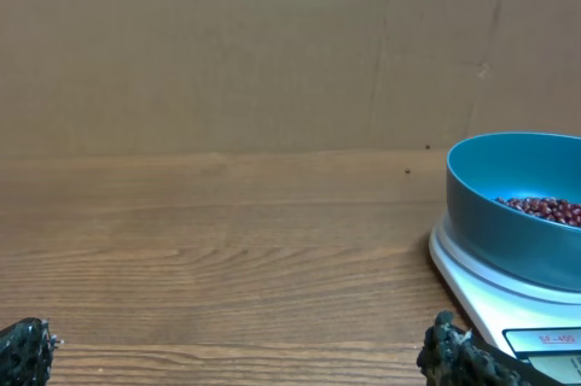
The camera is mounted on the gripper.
Measured against the claw, the white scale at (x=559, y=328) lies right.
Counting only the direction the gripper points, the white scale is ahead of the jaw tips by thirteen centimetres.
Depth-wise, along the approach, the bowl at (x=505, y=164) lies in front of the fingers by twenty-eight centimetres.
To line the gripper up with the bowl, it needs to move twenty-five centimetres right.
